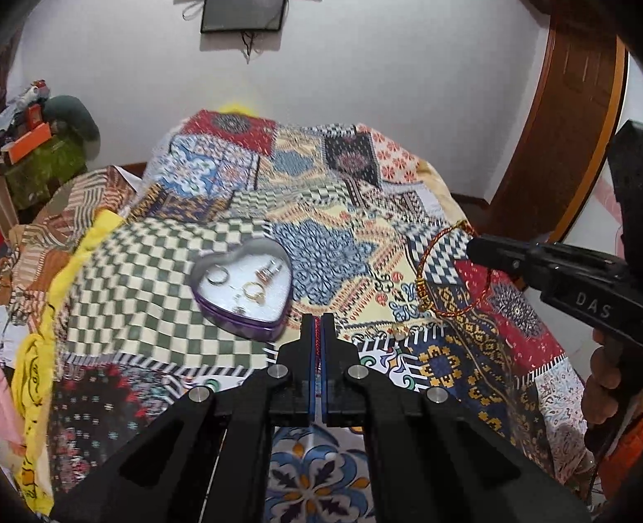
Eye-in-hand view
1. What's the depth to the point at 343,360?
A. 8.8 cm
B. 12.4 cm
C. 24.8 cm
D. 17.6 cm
A
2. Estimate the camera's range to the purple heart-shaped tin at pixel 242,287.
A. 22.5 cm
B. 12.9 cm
A
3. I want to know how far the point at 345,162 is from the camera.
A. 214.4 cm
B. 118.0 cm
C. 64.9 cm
C
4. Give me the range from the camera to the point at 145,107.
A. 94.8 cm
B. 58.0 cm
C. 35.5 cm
A
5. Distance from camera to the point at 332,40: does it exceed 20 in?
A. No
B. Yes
B
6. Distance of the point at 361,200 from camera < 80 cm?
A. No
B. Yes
B
